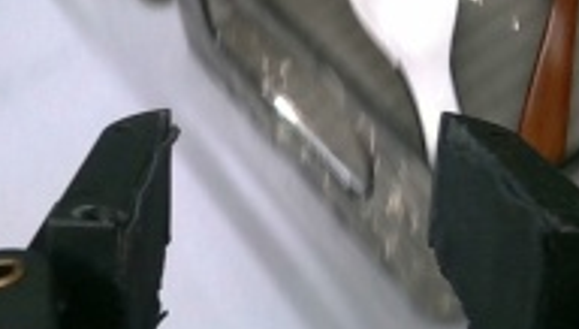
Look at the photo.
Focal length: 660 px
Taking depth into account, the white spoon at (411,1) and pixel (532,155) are 0.171 meters apart.
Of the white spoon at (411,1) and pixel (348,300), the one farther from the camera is the white spoon at (411,1).
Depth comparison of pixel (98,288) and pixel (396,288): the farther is pixel (396,288).
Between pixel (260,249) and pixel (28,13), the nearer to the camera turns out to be pixel (260,249).
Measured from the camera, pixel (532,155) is 0.087 meters away.
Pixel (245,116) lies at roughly 0.242 meters from the camera.
